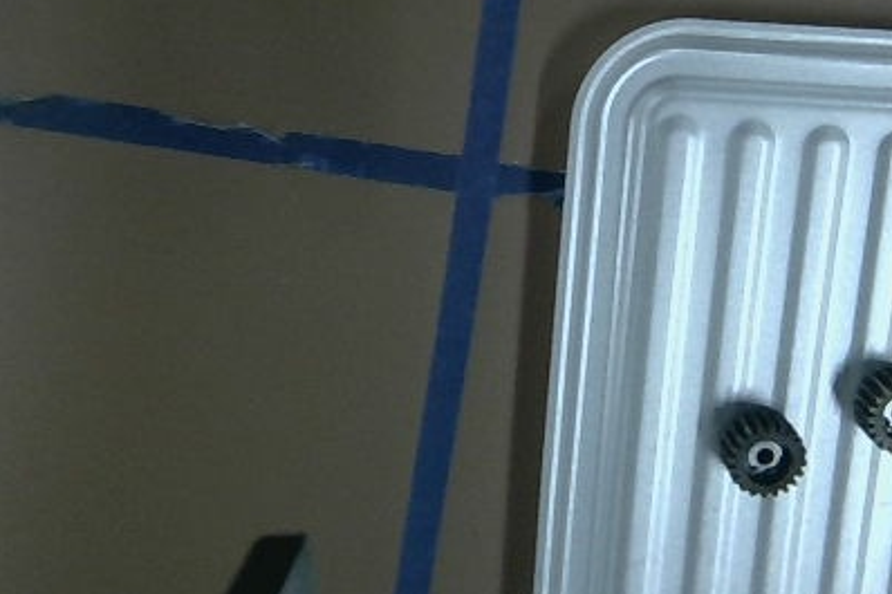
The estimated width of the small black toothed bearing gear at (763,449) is 21 mm.
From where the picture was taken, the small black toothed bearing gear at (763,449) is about 288 mm away.
